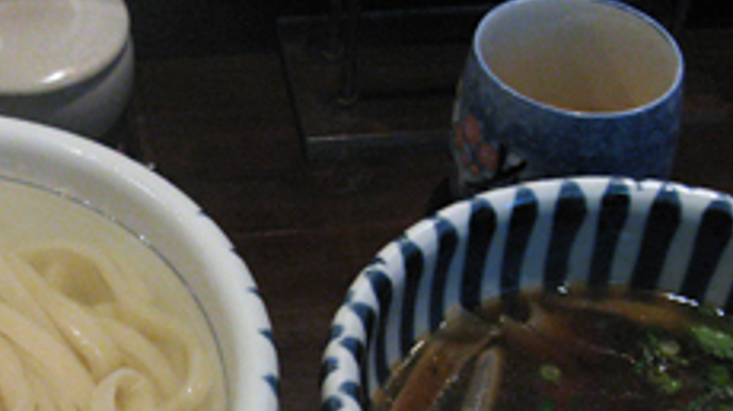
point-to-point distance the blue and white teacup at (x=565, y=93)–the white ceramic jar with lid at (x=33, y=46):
0.184 m
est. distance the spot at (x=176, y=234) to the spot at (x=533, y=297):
0.114 m
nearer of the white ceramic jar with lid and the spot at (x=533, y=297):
the spot at (x=533, y=297)
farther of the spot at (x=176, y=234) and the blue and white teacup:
the blue and white teacup
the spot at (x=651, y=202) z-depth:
0.502 m
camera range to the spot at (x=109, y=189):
0.497 m
